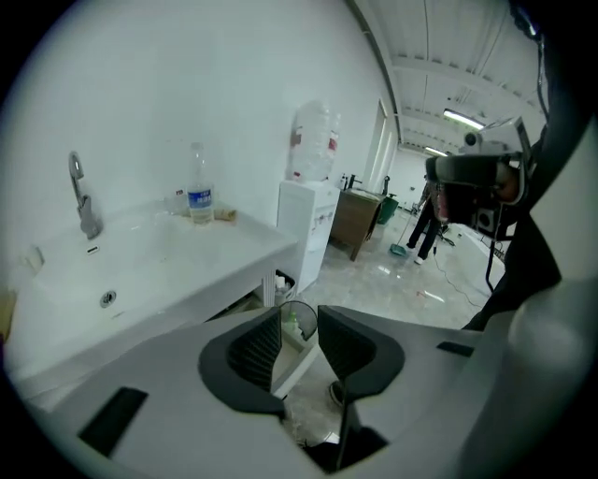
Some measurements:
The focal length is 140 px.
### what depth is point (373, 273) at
Around 152 cm

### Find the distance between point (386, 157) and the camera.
Around 325 cm

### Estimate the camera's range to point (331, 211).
Around 95 cm

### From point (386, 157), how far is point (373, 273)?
Around 356 cm

